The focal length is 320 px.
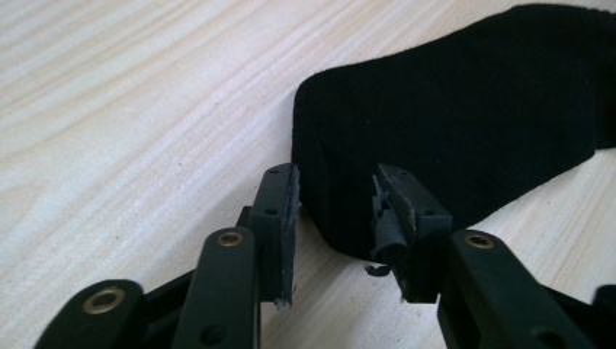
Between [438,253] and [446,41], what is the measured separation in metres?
0.125

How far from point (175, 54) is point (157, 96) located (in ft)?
0.072

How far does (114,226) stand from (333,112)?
0.089 meters

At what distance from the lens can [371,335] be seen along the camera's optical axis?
11.1cm

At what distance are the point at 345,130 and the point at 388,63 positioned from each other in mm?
47

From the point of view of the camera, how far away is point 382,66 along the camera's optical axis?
0.455 ft

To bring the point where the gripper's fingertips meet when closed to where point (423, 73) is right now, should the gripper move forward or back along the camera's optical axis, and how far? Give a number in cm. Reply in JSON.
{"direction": "forward", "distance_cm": 2.7}

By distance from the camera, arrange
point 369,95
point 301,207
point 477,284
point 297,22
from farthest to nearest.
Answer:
point 297,22
point 369,95
point 301,207
point 477,284

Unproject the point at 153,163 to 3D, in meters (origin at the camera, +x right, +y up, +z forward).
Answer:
(-0.059, 0.004, 0.120)

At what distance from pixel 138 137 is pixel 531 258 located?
0.540 feet

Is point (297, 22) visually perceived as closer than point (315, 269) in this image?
No

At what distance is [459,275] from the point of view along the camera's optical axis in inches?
2.52

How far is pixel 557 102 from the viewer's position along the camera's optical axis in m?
0.139

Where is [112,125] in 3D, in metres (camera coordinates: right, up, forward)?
(-0.076, 0.019, 0.122)

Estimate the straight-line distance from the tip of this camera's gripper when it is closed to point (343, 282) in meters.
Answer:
0.032

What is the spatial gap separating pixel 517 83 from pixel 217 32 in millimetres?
139

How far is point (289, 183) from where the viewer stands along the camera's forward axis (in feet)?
0.292

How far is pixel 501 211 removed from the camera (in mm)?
127

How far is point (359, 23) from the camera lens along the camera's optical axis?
156 mm

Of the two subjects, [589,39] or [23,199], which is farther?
[589,39]

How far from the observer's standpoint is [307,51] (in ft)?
0.479

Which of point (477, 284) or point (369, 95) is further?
point (369, 95)

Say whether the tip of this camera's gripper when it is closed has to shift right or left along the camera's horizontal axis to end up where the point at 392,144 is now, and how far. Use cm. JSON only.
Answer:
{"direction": "right", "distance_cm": 2.2}

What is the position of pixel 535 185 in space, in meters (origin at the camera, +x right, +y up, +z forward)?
(0.096, -0.004, 0.132)

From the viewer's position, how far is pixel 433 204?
76mm

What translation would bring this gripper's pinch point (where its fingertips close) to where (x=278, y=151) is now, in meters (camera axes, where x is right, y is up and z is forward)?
(-0.021, 0.016, 0.012)

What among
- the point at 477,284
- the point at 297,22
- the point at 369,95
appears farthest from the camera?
the point at 297,22
